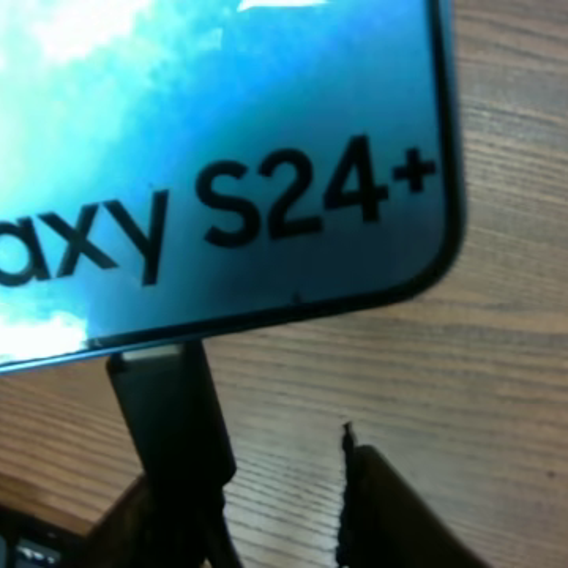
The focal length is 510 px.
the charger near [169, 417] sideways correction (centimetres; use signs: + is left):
1.3
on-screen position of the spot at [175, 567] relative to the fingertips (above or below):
below
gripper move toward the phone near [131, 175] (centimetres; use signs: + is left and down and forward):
(1.4, -6.0, -2.3)
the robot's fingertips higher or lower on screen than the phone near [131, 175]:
lower
